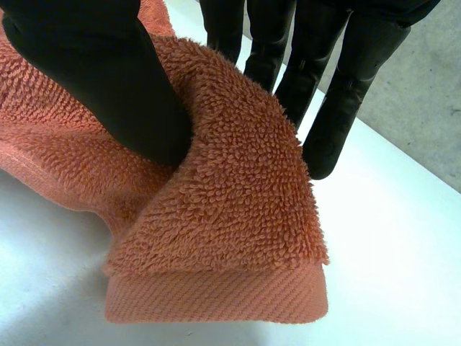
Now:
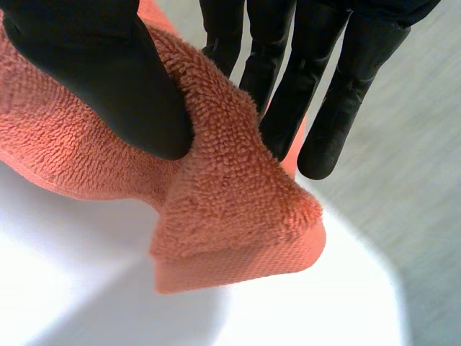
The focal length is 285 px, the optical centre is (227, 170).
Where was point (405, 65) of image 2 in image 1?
out of view
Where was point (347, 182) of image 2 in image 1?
[448, 141]
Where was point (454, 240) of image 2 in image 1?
out of view
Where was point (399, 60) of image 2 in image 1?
out of view
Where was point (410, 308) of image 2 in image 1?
out of view
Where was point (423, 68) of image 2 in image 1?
out of view
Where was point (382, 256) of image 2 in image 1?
out of view
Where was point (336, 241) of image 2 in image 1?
[448, 206]
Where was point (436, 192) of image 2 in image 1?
out of view
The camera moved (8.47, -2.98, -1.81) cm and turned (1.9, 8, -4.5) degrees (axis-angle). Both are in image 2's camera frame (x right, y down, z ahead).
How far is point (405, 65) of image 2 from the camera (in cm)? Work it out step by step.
In image 1: out of view, so can't triangulate
Depth by eye ≈ 49.1 cm
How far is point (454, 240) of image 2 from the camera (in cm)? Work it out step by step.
In image 1: out of view, so can't triangulate
Depth by eye ≈ 52.8 cm
